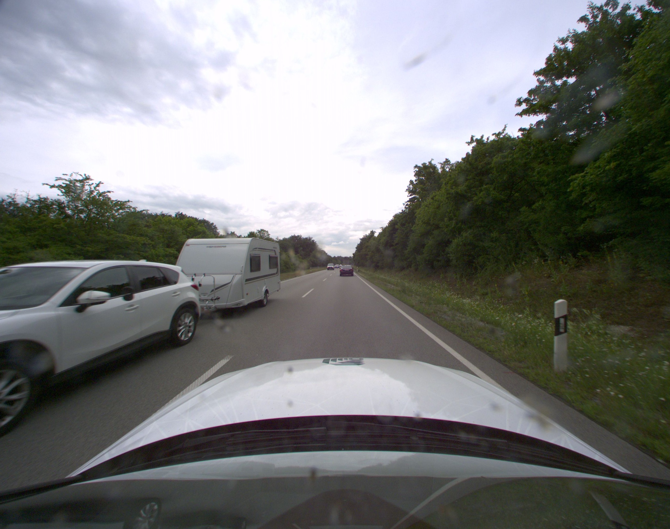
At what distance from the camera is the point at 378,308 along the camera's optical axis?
28.7ft

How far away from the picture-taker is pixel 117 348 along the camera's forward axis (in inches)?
136

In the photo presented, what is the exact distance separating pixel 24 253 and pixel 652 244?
96.1 ft

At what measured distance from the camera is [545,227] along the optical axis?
39.9 ft

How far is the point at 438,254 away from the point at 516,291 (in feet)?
28.1

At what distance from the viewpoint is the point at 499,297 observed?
408 inches

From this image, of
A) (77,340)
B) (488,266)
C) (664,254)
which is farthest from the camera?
(488,266)

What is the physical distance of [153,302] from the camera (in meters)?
4.14

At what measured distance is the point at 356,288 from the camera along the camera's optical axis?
52.9ft

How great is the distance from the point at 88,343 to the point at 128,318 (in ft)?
2.09

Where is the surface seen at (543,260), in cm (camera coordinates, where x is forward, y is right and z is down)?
(1139, 927, -12)

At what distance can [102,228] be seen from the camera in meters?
23.7

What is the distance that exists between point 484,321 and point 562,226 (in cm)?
631

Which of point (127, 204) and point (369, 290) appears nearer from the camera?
point (369, 290)

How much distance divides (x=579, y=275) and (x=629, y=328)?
128 inches

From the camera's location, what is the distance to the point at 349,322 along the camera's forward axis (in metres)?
6.68

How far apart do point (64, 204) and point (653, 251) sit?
31.4 metres

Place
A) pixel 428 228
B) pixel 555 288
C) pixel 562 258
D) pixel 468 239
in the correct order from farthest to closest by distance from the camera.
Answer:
1. pixel 428 228
2. pixel 468 239
3. pixel 562 258
4. pixel 555 288

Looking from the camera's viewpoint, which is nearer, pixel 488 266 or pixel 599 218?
pixel 599 218

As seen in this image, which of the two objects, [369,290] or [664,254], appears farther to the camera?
[369,290]

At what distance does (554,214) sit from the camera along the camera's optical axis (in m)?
9.72

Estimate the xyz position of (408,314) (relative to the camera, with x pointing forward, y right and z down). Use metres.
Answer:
(7.60, 2.09, 1.53)

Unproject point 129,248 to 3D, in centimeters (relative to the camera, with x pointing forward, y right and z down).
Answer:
(2218, -1863, -129)
